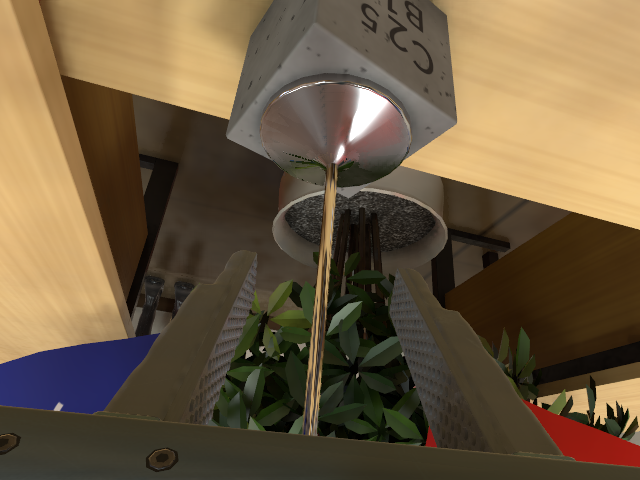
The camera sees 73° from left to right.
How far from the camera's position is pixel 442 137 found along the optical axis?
39.3cm

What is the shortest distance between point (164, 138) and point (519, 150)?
1.27m

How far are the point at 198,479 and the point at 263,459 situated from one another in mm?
10

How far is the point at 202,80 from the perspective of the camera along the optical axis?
35.8cm

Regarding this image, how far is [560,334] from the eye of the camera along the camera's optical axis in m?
1.04

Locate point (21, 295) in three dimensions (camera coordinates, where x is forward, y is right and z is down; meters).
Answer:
(0.614, -0.424, 0.079)

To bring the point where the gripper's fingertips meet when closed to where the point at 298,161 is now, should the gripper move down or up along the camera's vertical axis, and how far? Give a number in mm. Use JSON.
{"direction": "up", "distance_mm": 68}

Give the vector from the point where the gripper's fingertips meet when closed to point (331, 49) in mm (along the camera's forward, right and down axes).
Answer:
(1, 3, -112)

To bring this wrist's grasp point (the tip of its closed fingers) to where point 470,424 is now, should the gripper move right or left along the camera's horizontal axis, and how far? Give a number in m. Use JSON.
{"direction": "right", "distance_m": 0.034}

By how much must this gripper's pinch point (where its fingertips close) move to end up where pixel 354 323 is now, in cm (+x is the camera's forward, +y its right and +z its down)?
(31.1, 3.9, 7.9)

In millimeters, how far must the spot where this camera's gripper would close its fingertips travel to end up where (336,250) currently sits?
819

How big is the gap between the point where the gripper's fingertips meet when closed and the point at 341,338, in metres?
0.33

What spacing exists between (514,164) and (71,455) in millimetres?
430

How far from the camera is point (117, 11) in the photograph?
0.31 m

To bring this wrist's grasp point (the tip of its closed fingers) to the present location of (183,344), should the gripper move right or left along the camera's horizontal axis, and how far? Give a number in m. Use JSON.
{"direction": "left", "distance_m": 0.039}

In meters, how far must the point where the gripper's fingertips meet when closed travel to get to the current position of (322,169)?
0.08

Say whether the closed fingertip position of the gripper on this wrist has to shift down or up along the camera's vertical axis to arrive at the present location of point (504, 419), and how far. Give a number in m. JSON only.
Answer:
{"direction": "down", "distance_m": 0.021}

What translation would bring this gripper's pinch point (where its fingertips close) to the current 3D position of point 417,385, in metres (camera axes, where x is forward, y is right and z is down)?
(-0.056, 0.032, 0.030)

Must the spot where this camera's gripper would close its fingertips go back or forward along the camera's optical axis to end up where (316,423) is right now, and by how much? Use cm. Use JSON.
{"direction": "back", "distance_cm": 2.9}

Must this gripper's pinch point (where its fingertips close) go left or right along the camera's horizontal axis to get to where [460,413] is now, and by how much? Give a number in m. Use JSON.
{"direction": "right", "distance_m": 0.033}
